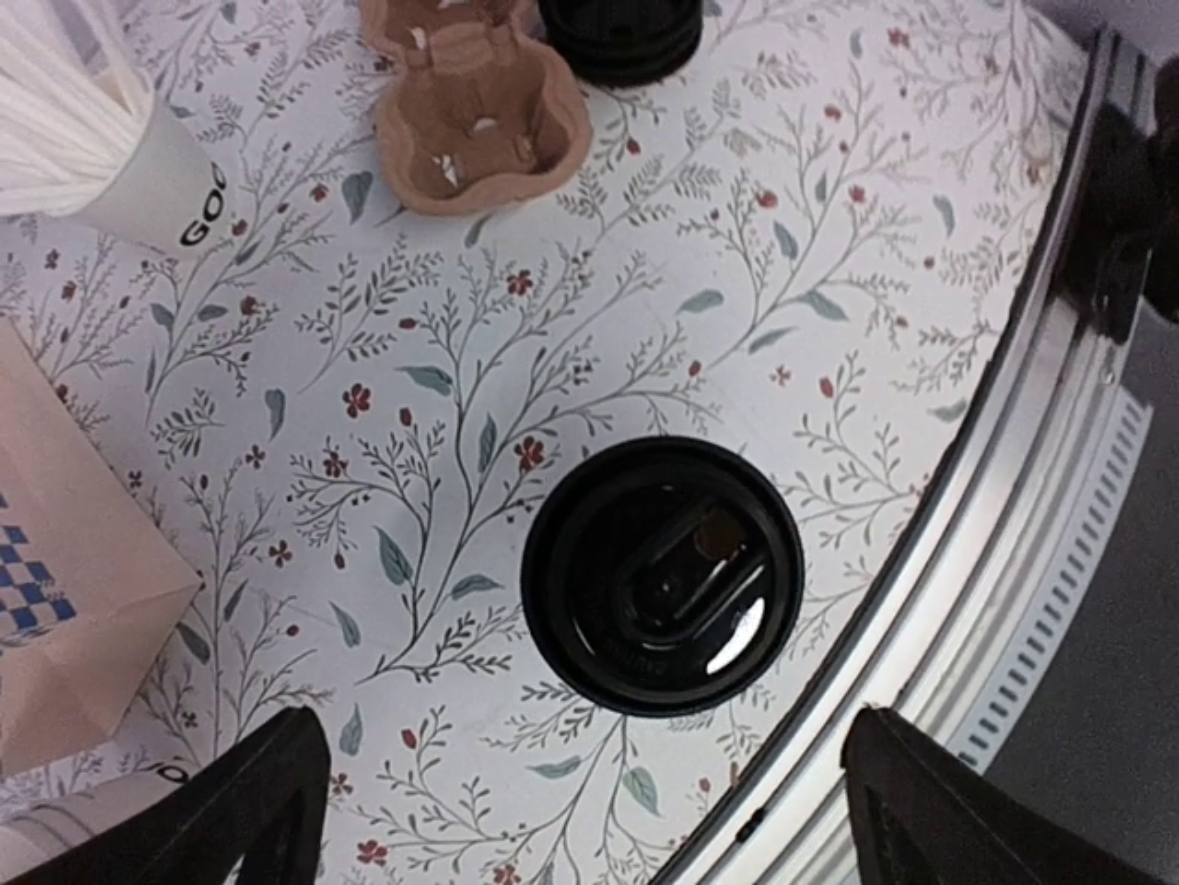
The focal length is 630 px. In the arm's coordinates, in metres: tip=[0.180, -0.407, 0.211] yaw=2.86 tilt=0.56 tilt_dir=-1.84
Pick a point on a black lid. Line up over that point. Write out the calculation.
Black lid: pixel (660, 585)
Where the gripper would land: (590, 645)
Gap right in the picture ≈ 0.020 m
Gap up in the picture ≈ 0.017 m
Picture right, in the arm's axes = (cos(yaw), sin(yaw)) = (cos(2.86), sin(2.86)) = (-0.961, 0.278)
Picture up, in the arm's axes = (-sin(yaw), cos(yaw)) = (-0.278, -0.961)
Move = gap right * picture right + gap up * picture up = 0.020 * (-0.961, 0.278) + 0.017 * (-0.278, -0.961) = (-0.024, -0.011) m
Goal = tip + move = (0.180, -0.407) + (-0.024, -0.011) = (0.156, -0.418) m
Length of the move = sqrt((-0.024)^2 + (-0.011)^2) = 0.026 m
Already lined up (within 0.02 m)? 0.026 >= 0.02, so no
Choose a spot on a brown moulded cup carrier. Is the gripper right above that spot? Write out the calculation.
Brown moulded cup carrier: pixel (485, 128)
Where the gripper would land: (590, 645)
Gap right in the picture ≈ -0.059 m
Gap up in the picture ≈ 0.250 m
Picture right, in the arm's axes = (cos(yaw), sin(yaw)) = (cos(2.86), sin(2.86)) = (-0.961, 0.278)
Picture up, in the arm's axes = (-sin(yaw), cos(yaw)) = (-0.278, -0.961)
Move = gap right * picture right + gap up * picture up = -0.059 * (-0.961, 0.278) + 0.250 * (-0.278, -0.961) = (-0.013, -0.257) m
Goal = tip + move = (0.180, -0.407) + (-0.013, -0.257) = (0.167, -0.664) m
Length of the move = sqrt((-0.013)^2 + (-0.257)^2) = 0.257 m
Lined up (within 0.02 m)? 0.257 >= 0.02, so no
